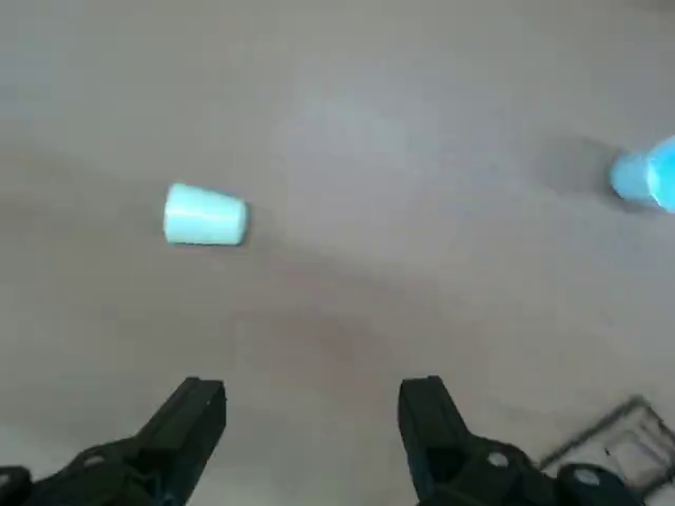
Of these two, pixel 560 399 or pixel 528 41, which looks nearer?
pixel 528 41

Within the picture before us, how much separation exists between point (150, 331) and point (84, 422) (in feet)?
0.582

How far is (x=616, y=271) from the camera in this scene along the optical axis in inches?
21.28

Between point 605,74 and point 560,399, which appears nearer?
point 605,74

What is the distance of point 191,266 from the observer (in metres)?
0.550

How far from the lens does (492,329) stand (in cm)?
55.7

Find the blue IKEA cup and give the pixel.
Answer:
(647, 174)

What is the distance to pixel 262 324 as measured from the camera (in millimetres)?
561

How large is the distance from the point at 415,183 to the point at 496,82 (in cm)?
15.8

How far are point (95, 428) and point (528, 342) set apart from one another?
0.634 m

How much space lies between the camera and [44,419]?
0.592 meters

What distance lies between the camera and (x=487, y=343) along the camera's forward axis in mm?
560

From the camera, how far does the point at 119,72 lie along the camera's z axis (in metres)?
0.510

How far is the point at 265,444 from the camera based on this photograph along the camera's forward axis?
59.1cm

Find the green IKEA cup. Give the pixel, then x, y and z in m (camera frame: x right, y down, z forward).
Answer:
(205, 214), at (-0.160, -0.051, 0.482)

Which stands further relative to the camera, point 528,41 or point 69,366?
point 69,366

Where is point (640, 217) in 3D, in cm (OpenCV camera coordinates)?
(39.2, -5.2, 52.8)

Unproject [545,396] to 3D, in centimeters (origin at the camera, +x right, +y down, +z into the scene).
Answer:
(29.0, 19.7, 57.2)

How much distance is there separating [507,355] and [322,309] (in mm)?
265
